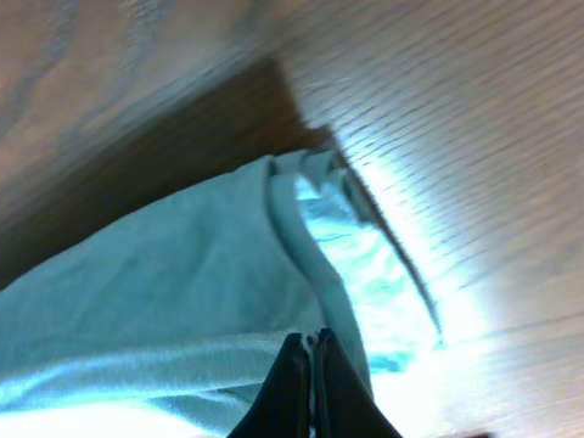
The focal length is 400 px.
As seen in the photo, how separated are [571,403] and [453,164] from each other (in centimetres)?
28.1

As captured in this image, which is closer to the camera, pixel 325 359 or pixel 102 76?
pixel 325 359

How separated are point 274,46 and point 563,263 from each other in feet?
0.601

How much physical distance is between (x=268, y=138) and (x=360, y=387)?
0.346 feet

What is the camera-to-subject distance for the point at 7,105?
0.464 ft

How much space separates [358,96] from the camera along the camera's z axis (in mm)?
141

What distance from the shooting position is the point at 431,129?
0.489 ft

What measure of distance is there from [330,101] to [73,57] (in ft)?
0.284

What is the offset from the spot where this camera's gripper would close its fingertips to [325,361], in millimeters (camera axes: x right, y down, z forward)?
(2, -7, -20)

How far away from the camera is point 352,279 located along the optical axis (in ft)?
0.640

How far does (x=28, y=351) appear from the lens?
0.192 meters

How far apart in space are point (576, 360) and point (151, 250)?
289 millimetres

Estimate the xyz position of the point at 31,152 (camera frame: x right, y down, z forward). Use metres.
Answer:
(-0.099, -0.025, 0.154)

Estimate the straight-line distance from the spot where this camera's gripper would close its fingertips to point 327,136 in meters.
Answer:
0.087

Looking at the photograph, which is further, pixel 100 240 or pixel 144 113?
pixel 100 240

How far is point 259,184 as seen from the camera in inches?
5.85

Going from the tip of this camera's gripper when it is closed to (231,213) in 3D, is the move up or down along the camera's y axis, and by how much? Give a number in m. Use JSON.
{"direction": "up", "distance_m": 0.037}

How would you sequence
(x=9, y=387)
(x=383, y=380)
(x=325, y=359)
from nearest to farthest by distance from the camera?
(x=325, y=359), (x=9, y=387), (x=383, y=380)

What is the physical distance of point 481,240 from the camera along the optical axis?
188 millimetres

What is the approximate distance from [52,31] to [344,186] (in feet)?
0.372

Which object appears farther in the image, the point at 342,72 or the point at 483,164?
the point at 483,164

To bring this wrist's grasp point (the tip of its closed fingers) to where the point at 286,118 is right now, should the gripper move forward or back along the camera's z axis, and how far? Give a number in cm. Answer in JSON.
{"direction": "forward", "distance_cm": 5.1}

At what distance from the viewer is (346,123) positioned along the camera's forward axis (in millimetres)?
147

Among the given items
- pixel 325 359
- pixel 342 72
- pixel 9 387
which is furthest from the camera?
pixel 9 387

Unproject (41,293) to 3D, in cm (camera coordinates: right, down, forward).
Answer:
(-11.5, 3.4, 18.5)

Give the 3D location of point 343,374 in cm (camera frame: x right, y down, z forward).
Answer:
(0.9, 2.8, 7.0)

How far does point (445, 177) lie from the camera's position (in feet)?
0.537
